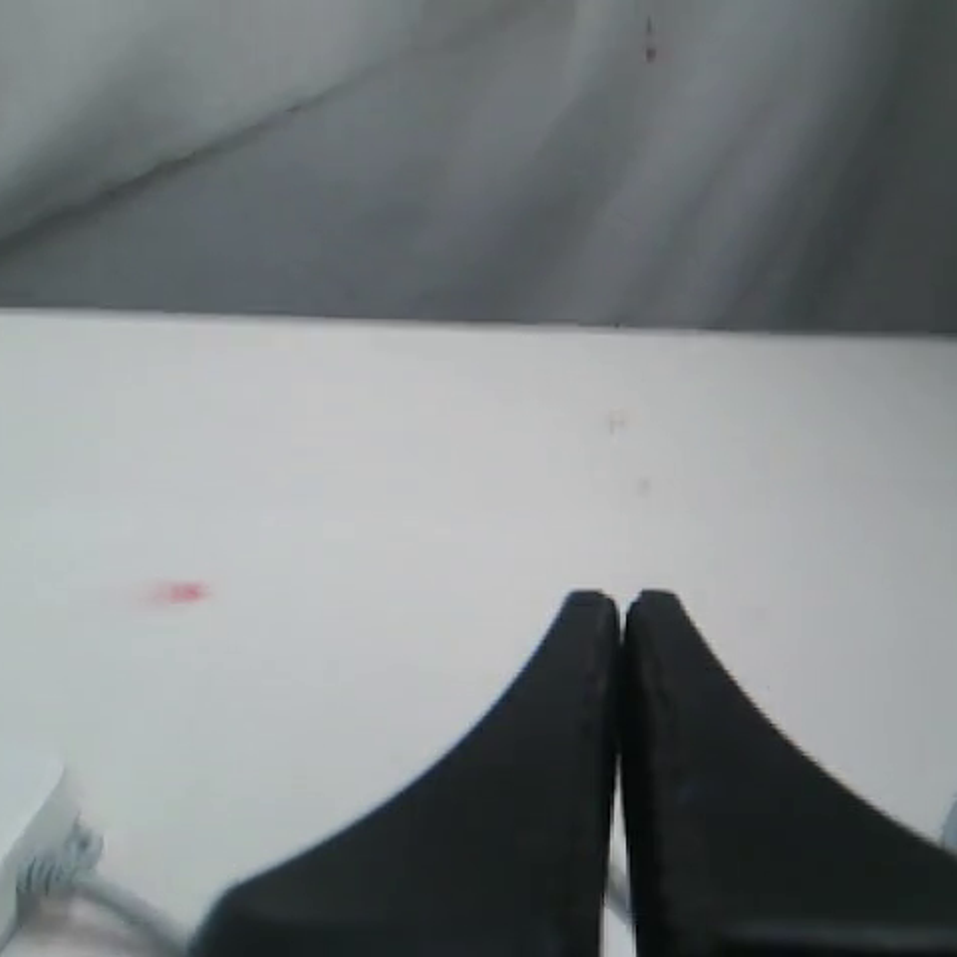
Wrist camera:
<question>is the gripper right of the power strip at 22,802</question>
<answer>yes</answer>
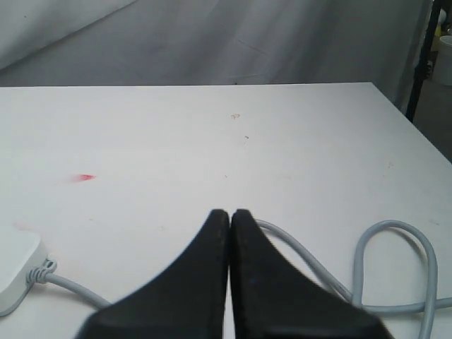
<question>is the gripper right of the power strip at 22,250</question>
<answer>yes</answer>
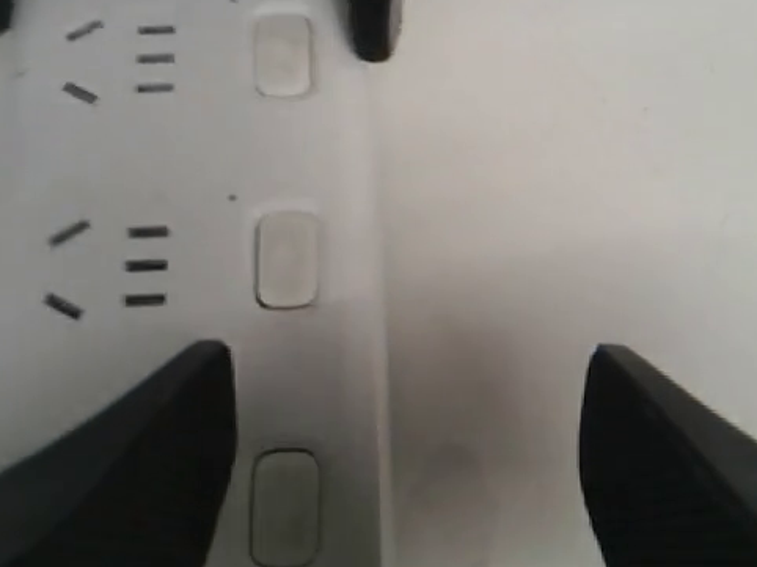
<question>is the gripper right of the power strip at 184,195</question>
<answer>yes</answer>
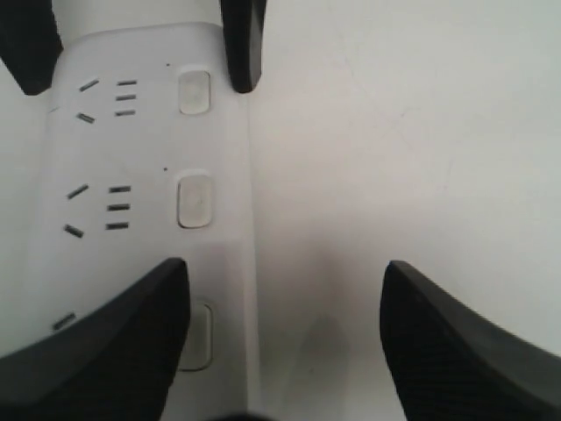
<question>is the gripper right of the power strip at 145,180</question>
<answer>yes</answer>
